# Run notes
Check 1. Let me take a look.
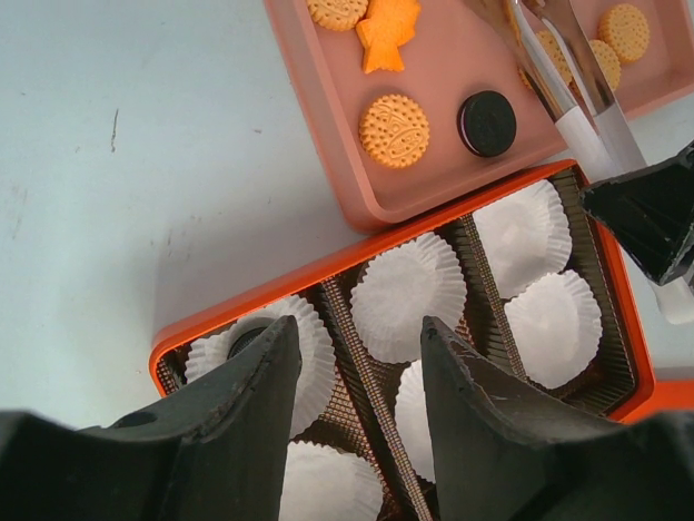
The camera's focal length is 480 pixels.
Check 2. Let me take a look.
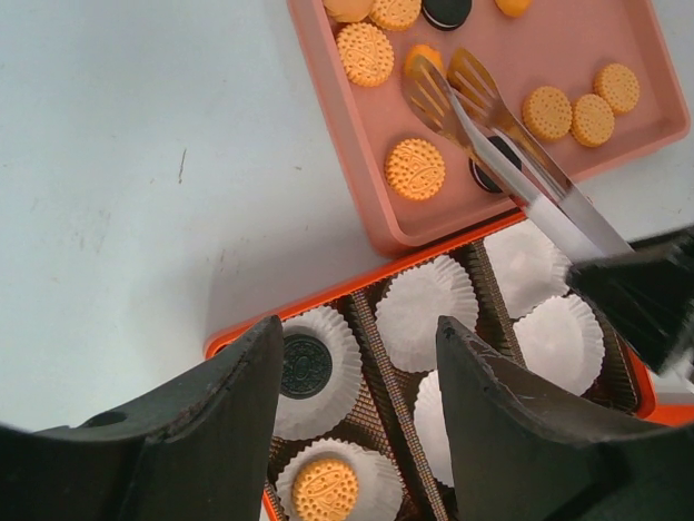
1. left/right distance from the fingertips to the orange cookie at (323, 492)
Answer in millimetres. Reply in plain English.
The left-right offset of the orange cookie at (323, 492) with respect to the end effector is 27 millimeters left.
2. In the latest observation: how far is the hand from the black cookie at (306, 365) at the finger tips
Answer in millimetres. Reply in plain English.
The straight-line distance between the gripper tips and the black cookie at (306, 365) is 204 millimeters.
